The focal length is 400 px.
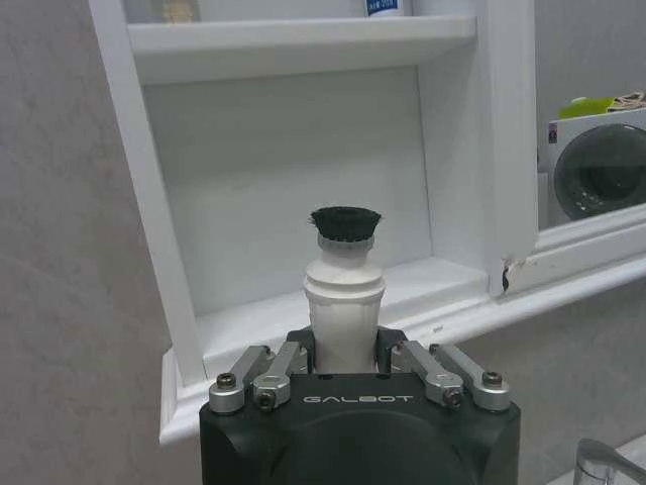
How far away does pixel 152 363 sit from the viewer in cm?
35.7

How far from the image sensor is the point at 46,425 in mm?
337

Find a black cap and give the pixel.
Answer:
(344, 220)

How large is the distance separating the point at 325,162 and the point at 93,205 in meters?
0.206

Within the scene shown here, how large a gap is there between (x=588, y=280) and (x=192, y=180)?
0.393 m

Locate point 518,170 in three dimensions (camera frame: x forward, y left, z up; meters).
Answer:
(0.341, -0.166, 0.067)

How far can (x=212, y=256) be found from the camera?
1.169 ft

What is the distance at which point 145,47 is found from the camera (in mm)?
241

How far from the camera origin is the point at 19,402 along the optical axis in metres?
0.326

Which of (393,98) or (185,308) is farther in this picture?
(393,98)

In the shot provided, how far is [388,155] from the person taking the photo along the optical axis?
407 millimetres

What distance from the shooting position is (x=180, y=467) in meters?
0.383

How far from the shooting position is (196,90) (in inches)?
12.54

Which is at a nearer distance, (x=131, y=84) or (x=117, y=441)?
(x=131, y=84)

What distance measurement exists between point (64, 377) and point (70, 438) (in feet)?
0.189

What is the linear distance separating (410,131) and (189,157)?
0.729ft

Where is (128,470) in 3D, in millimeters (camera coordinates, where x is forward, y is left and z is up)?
(366, 185, -209)
